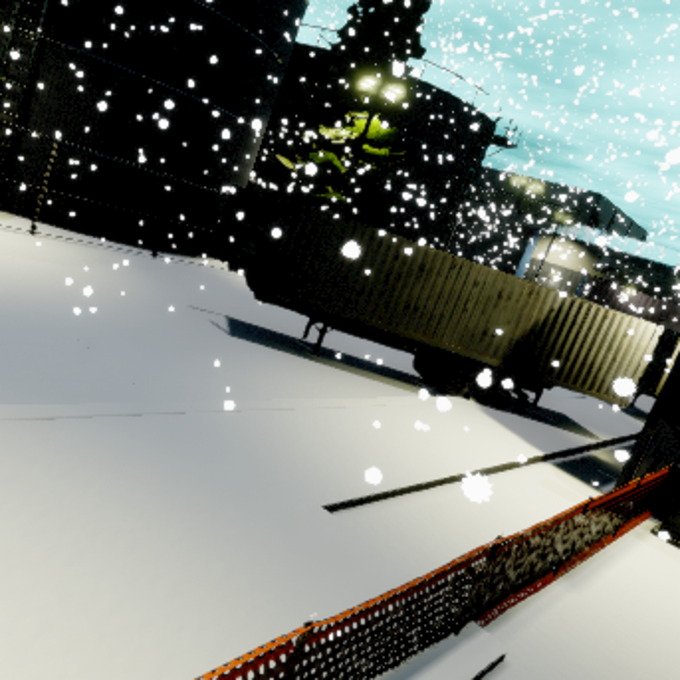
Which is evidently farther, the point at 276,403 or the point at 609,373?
the point at 609,373

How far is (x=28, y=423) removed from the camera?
23.2 ft

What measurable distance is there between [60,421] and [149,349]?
5.02 meters

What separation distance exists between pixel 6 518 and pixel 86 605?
3.96ft

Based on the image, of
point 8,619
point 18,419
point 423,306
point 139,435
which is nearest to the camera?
point 8,619

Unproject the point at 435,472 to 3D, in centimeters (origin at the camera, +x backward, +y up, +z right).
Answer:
(-1109, -219, 150)

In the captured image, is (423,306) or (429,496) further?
(423,306)

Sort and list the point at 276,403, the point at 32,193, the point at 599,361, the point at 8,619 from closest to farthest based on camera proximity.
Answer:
the point at 8,619, the point at 276,403, the point at 599,361, the point at 32,193

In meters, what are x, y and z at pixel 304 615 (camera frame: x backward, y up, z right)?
(-5.87, -2.47, -0.36)

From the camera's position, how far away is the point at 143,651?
4624mm

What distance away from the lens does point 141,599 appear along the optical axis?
5136 millimetres

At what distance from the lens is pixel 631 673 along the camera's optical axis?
25.3 feet

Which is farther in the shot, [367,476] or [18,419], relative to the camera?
[18,419]

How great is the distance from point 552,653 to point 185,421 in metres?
5.16

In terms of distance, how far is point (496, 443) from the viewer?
14.6 metres

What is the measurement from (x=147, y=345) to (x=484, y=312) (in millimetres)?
9075

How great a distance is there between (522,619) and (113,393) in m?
6.26

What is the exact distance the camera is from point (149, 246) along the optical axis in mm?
24012

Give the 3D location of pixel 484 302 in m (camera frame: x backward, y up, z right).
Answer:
(-17.38, 1.02, 3.65)

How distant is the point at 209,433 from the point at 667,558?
325 inches

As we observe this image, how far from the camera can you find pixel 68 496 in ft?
19.8

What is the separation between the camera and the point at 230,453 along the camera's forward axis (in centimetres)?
857

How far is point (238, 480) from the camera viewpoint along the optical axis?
7.88 metres
